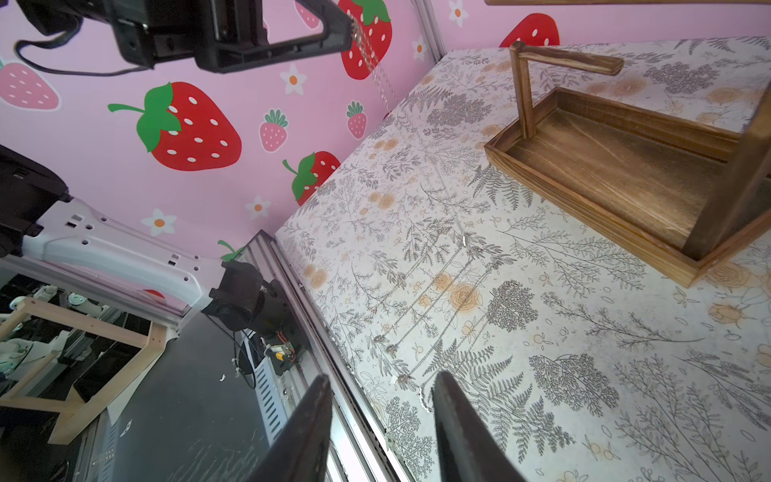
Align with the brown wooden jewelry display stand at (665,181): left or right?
right

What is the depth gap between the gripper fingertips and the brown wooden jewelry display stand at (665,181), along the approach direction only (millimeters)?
266

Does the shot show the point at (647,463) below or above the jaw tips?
below

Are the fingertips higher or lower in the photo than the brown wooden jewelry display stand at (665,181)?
lower

